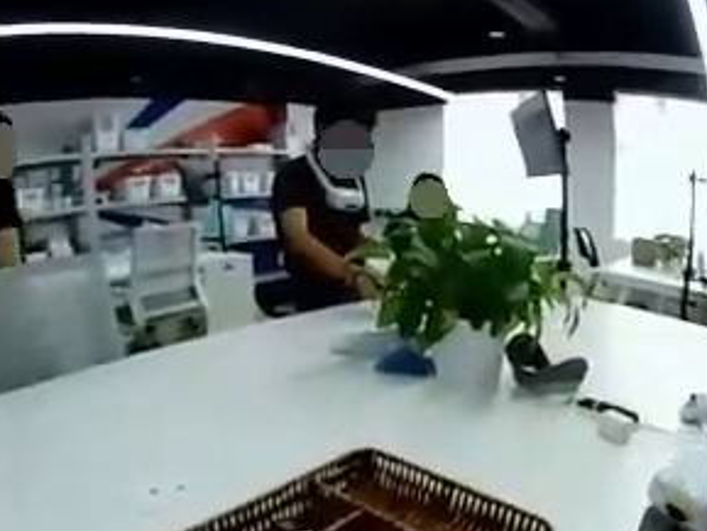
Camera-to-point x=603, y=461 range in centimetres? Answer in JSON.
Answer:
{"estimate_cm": 63.4}
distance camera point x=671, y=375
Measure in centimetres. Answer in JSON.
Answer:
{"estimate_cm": 103.3}
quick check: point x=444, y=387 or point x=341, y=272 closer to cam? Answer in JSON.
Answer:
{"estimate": "point x=444, y=387"}
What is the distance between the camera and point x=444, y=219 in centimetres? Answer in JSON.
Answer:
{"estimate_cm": 92.6}
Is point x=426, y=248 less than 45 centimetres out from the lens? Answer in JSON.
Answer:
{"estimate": false}
